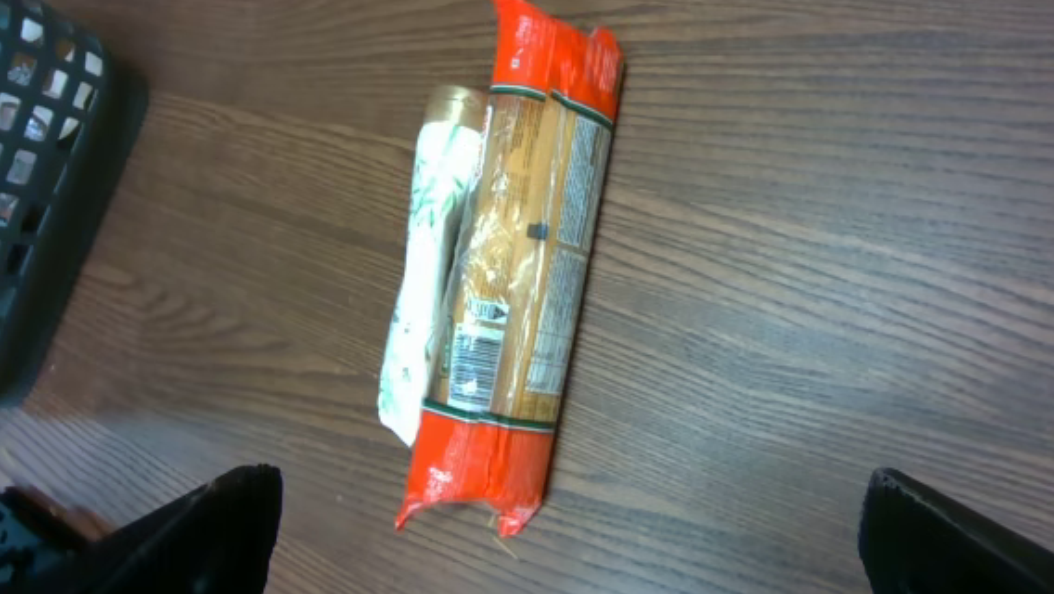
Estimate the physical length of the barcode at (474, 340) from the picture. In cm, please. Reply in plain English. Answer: 4.3cm or so.
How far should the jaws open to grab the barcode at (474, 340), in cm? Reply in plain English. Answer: My estimate is 2.4cm.
